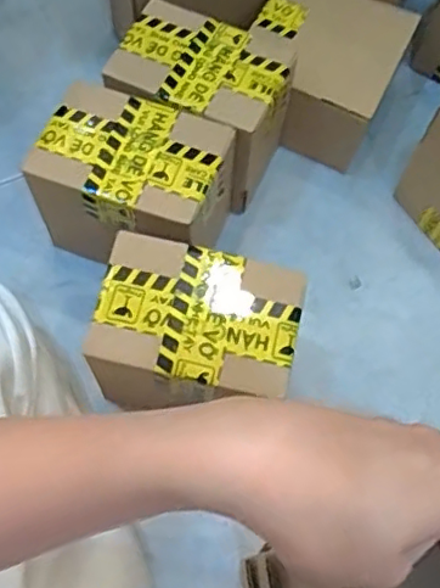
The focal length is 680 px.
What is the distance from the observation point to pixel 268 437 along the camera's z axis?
0.236 meters

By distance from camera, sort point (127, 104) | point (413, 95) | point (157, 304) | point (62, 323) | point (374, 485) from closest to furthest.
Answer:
point (374, 485)
point (157, 304)
point (127, 104)
point (62, 323)
point (413, 95)

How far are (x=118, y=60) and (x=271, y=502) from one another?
1.523 ft

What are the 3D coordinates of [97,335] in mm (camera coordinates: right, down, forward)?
(-89, 29, 497)

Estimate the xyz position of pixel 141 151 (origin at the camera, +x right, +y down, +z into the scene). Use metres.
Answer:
(-0.065, -0.119, 0.555)

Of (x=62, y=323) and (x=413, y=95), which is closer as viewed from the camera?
(x=62, y=323)

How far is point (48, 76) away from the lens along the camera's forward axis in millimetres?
764

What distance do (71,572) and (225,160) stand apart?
0.341m

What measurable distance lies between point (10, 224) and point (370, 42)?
0.414 m

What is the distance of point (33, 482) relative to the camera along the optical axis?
10.61 inches

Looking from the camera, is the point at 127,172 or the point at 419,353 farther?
the point at 419,353

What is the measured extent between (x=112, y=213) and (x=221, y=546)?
0.292m

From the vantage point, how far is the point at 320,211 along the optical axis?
2.371ft

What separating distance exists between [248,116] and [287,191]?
169 mm

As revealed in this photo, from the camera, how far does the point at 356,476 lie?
233 millimetres

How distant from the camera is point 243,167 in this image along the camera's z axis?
0.606 meters

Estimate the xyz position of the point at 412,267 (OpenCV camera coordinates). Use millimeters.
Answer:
(198, -29, 702)

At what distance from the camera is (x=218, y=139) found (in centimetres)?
56.3

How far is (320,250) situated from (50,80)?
368 millimetres

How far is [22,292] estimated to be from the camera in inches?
26.51

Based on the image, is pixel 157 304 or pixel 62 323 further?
pixel 62 323

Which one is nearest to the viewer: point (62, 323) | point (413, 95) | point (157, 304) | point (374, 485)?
point (374, 485)

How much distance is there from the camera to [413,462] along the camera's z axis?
0.247 meters
